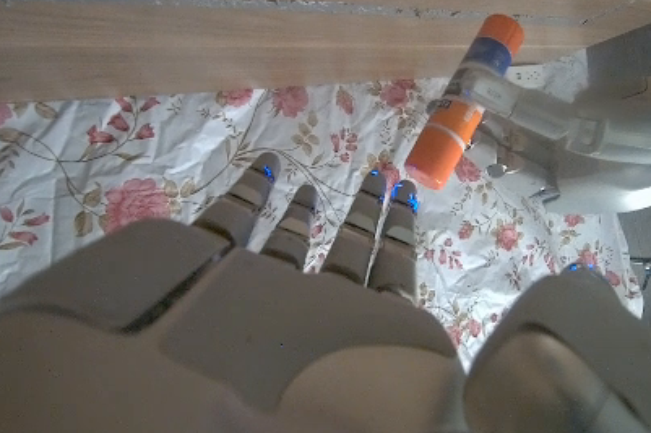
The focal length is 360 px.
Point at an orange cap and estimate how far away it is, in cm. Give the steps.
Pixel: (500, 28)
Edges: (484, 21), (522, 43)
Apparent size = √((522 − 484)² + (43 − 21)²) = 44 px
Real size ≈ 2.7 cm
Depth = focal length × real size / apparent size = 360 × 2.7 / 44 = 22.1 cm
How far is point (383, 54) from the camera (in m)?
0.526
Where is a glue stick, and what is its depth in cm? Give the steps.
Pixel: (447, 135)
Edges: (421, 182), (508, 16)
Apparent size = √((508 − 421)² + (182 − 16)²) = 187 px
Real size ≈ 10.6 cm
Depth = focal length × real size / apparent size = 360 × 10.6 / 187 = 20.4 cm
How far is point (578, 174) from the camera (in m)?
0.238
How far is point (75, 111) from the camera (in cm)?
45.4
